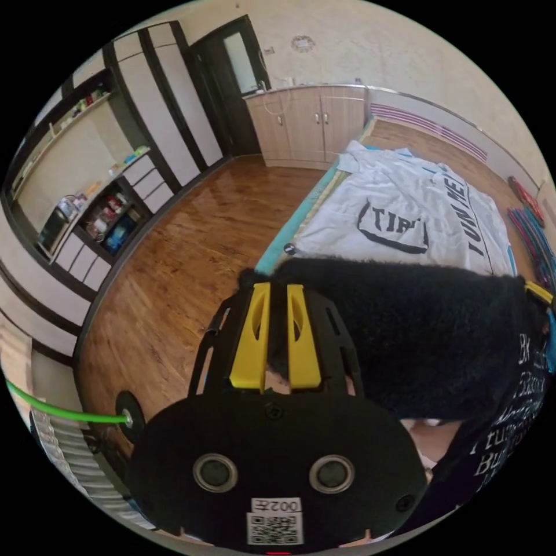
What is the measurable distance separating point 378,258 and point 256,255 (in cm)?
90.7

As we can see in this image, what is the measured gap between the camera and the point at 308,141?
4.200 ft

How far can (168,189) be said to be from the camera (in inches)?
64.84

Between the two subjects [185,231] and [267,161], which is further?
[267,161]

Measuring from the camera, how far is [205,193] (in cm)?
173.0

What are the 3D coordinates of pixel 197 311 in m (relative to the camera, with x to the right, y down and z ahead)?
(-0.532, 0.184, 0.952)

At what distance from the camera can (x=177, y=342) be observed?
0.87 meters

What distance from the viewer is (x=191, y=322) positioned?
3.039 feet

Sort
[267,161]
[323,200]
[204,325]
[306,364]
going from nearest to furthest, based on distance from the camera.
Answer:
[306,364]
[323,200]
[204,325]
[267,161]

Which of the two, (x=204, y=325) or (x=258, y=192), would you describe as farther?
(x=258, y=192)

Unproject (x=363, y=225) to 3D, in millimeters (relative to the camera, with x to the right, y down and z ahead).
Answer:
(153, -107, 270)

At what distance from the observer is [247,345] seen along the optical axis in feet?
0.25

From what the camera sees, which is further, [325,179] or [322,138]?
[322,138]

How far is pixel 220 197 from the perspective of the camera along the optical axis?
1578 millimetres

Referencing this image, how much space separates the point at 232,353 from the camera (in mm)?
70

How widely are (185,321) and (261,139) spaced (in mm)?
2008

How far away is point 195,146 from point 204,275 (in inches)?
81.12

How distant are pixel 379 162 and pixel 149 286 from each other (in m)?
1.71

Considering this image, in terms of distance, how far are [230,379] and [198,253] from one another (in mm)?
1333

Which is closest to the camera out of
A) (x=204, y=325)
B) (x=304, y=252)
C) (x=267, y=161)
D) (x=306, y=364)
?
(x=306, y=364)

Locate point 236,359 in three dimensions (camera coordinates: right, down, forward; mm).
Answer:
(-20, 35, 68)

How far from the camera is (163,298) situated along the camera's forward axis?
3.481 ft

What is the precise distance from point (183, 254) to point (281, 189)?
1086 millimetres
